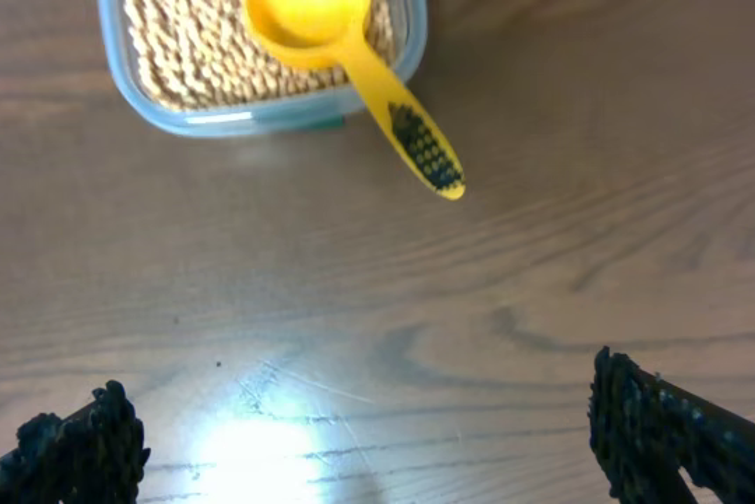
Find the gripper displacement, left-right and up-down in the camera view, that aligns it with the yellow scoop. left: 2.1 cm / up: 7.7 cm
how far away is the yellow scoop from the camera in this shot 24.1 cm
